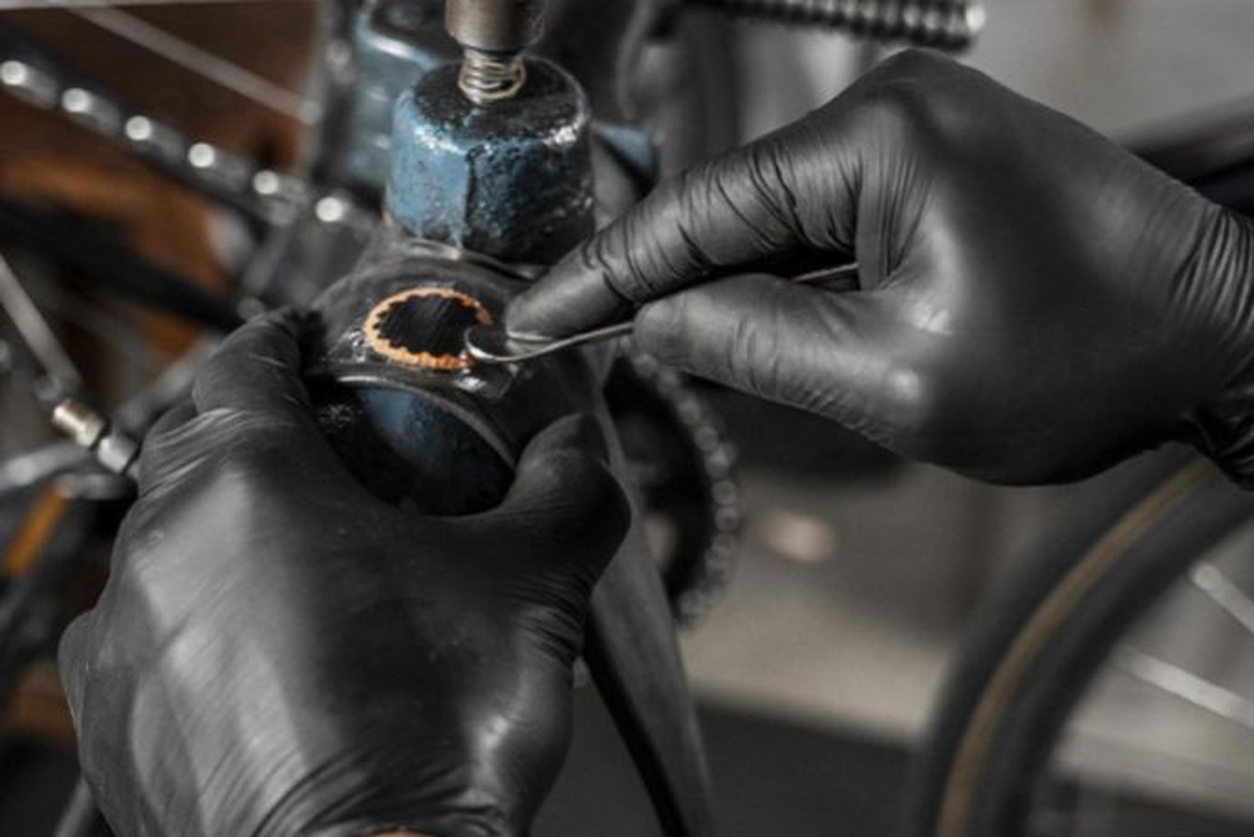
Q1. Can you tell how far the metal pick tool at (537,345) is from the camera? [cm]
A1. 61.2 cm

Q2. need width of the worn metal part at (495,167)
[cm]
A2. 4.4 cm

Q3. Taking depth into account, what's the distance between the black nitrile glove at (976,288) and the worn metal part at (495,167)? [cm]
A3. 11.0 cm

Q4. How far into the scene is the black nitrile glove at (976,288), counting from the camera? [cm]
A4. 58.8 cm

